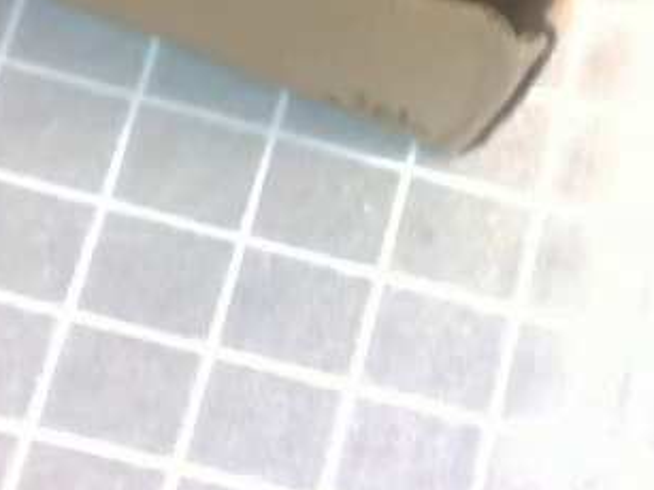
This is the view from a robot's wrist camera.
Please report the distance between the lens and the spot at pixel column 243, row 292. Measure in inches. Just the number.
16.8
distance from camera to the spot at pixel column 512, row 7 in inches? Just the number.
17.6
how far is it the spot at pixel column 54, row 263 to the spot at pixel column 243, row 292
Measure in inches. Just the number.
2.5
